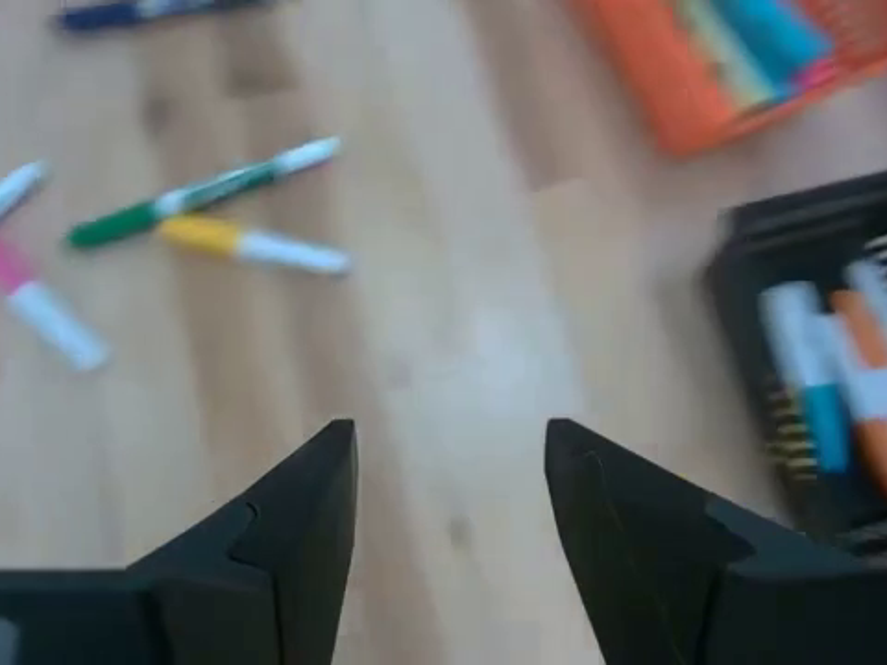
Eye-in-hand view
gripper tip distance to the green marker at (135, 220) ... 9.0in
